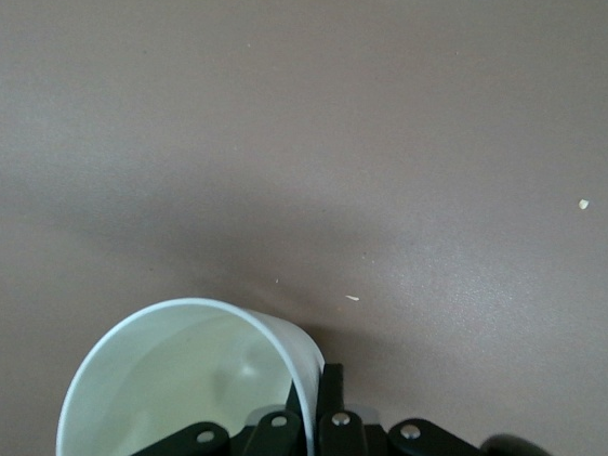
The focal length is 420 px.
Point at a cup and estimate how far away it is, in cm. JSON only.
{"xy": [186, 361], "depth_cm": 18.1}
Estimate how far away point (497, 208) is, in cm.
21.1
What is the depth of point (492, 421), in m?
0.204
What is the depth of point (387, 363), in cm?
20.7
